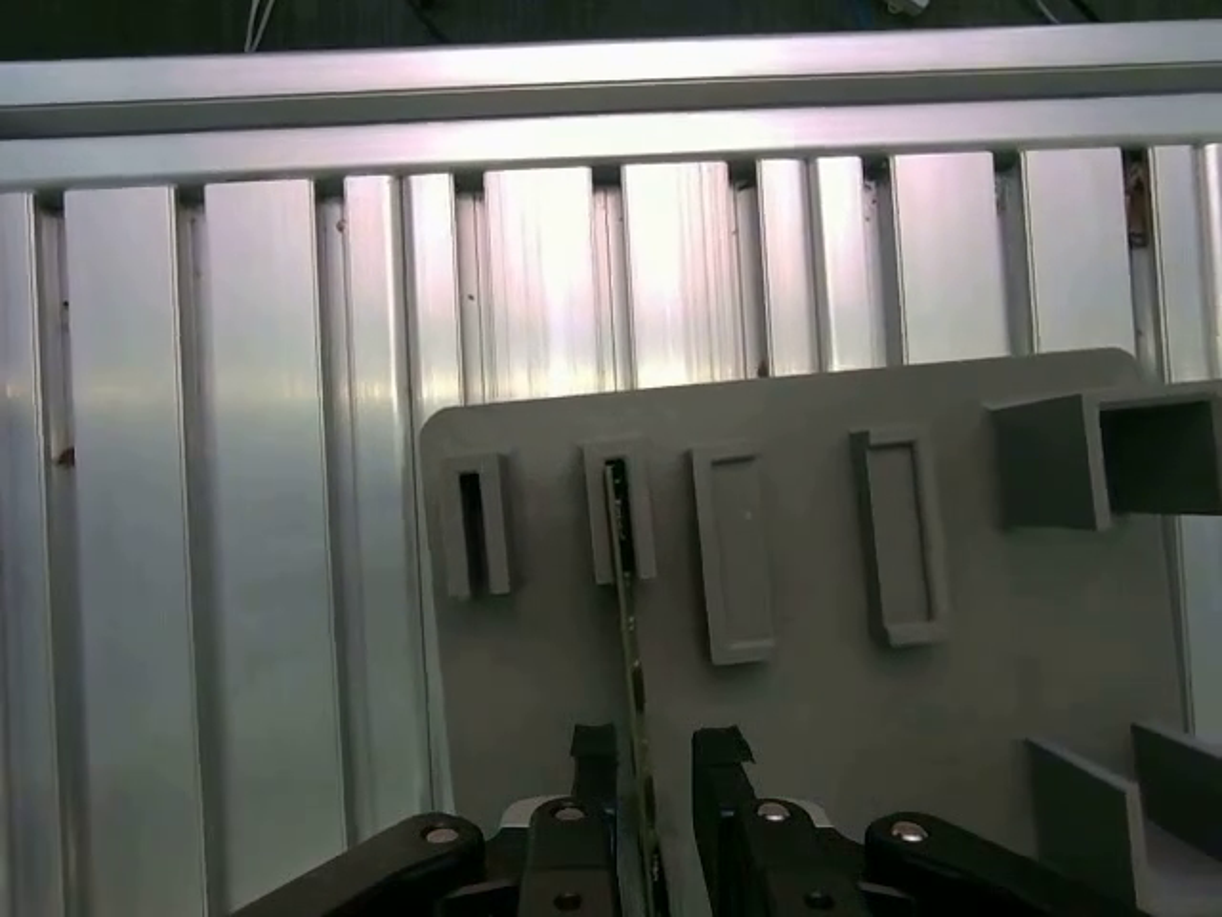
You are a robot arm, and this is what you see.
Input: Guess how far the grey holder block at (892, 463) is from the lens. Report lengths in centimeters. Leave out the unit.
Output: 20.3
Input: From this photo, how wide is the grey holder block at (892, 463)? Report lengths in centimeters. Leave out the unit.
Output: 2.0
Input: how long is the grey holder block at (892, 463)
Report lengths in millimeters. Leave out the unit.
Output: 57
